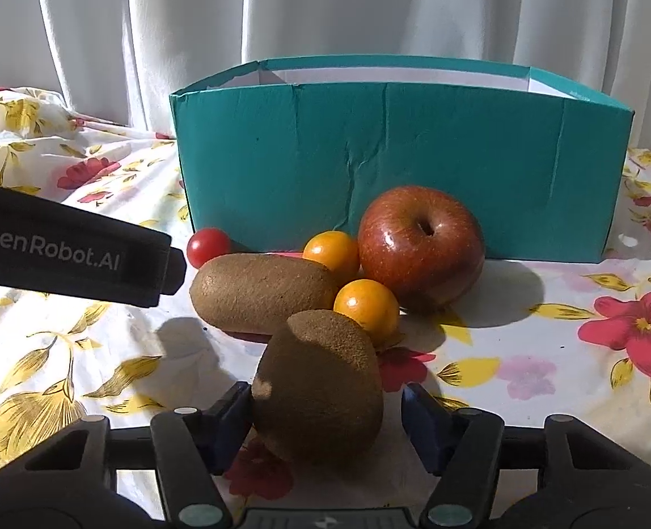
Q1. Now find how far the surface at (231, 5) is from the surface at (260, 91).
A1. 0.333 m

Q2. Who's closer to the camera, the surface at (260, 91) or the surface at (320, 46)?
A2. the surface at (260, 91)

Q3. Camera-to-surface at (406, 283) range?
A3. 0.199 m

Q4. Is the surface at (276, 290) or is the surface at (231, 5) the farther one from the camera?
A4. the surface at (231, 5)

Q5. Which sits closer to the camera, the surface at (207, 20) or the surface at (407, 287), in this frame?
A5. the surface at (407, 287)

